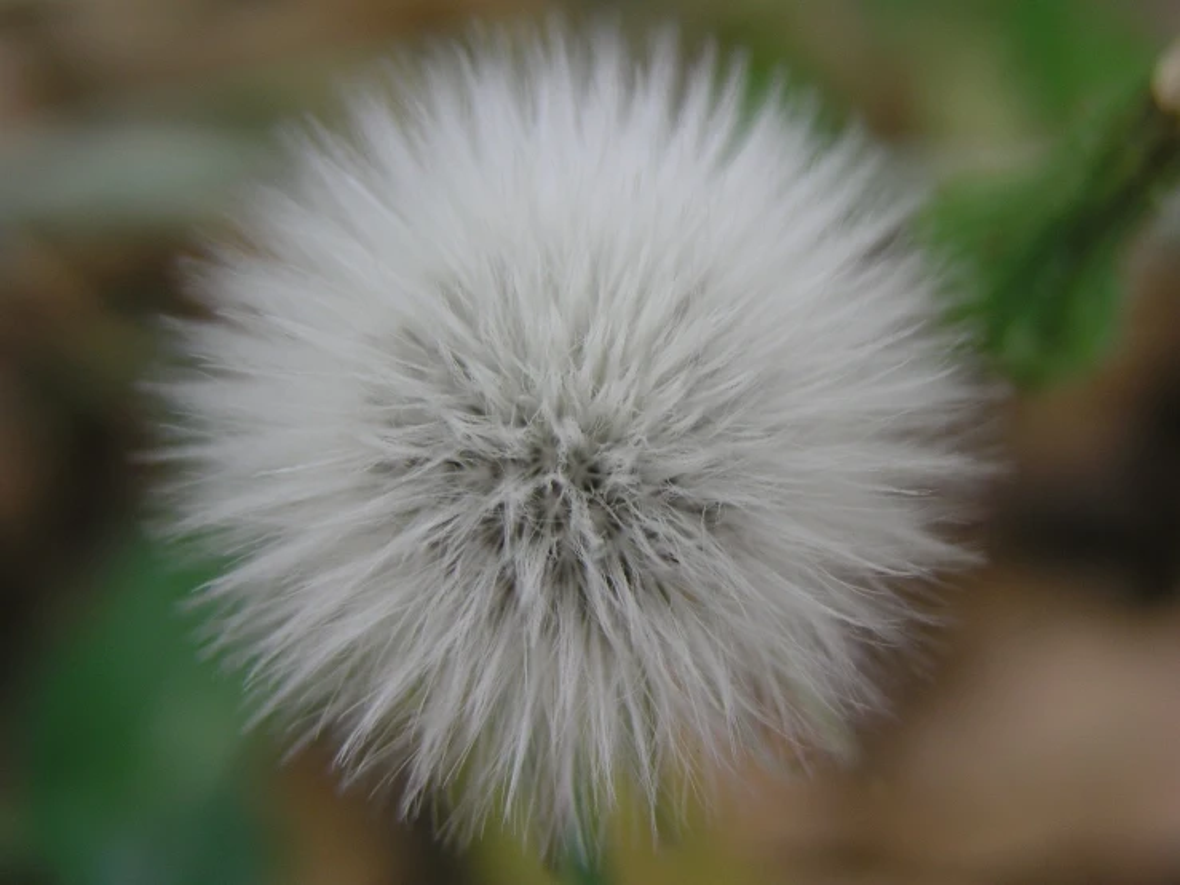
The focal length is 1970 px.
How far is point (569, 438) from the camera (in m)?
0.08
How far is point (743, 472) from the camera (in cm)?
7.9
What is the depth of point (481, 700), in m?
0.08
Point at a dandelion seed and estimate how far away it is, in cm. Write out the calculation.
Position in the image: (569, 425)
Edges: (256, 674), (888, 170)
Span in the image = √((888 − 256)² + (674 − 170)²) = 808 px
Physical span ≈ 3.3 cm
Depth = focal length × physical span ÷ span in the image = 1970 × 3.3 ÷ 808 = 8.0 cm
